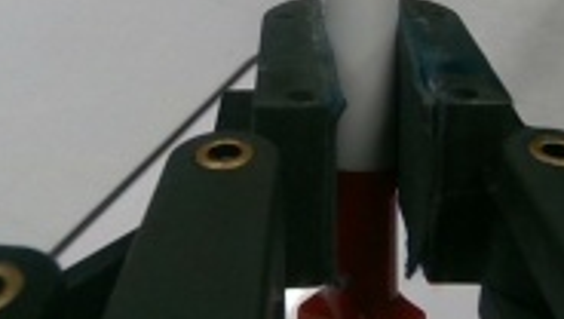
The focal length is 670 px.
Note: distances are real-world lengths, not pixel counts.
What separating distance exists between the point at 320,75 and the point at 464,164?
2.1 cm

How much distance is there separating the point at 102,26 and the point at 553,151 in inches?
9.07

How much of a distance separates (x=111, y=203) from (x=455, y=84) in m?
0.147

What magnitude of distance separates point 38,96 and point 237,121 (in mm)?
177

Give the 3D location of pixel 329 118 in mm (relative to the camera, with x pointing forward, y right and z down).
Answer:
(77, 6, -5)

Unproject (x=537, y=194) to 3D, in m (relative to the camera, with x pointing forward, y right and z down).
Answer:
(0.065, 0.025, 0.003)

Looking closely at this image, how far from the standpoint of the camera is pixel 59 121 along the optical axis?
23.7cm

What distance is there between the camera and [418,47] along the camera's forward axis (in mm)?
86

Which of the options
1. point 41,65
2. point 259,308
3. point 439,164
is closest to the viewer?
point 259,308

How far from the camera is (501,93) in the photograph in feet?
0.254

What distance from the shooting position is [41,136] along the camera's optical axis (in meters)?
0.232

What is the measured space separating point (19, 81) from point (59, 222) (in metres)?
0.074

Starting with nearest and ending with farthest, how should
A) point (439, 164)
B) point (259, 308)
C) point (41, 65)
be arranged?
point (259, 308) → point (439, 164) → point (41, 65)

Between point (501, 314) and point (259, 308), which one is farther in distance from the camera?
point (501, 314)

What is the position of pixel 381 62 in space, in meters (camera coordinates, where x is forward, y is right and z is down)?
(0.091, 0.014, -0.013)

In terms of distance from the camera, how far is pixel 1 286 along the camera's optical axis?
0.064 metres

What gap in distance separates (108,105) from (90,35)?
0.146ft

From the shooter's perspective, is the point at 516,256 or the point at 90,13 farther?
the point at 90,13

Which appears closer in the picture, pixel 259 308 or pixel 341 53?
pixel 259 308

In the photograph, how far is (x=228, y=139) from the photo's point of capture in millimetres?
76

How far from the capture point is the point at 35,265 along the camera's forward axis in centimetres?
6.4

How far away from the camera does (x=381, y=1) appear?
8.4 centimetres

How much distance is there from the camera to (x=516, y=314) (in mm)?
75
